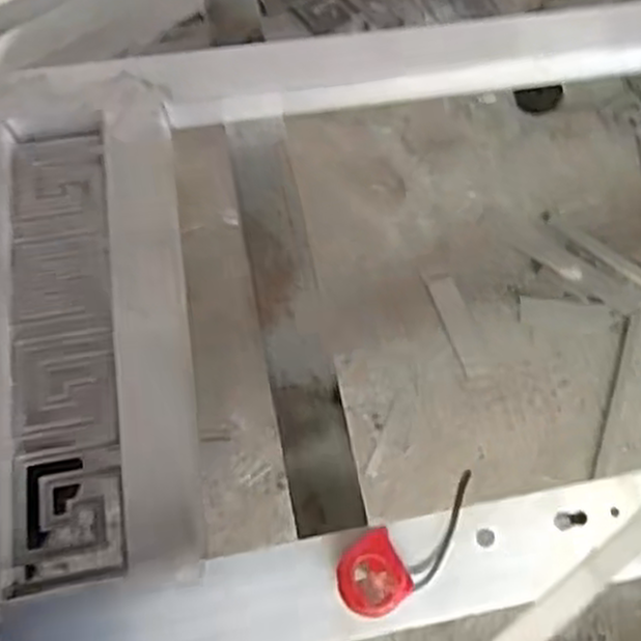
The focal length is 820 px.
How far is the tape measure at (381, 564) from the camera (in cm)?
82.8
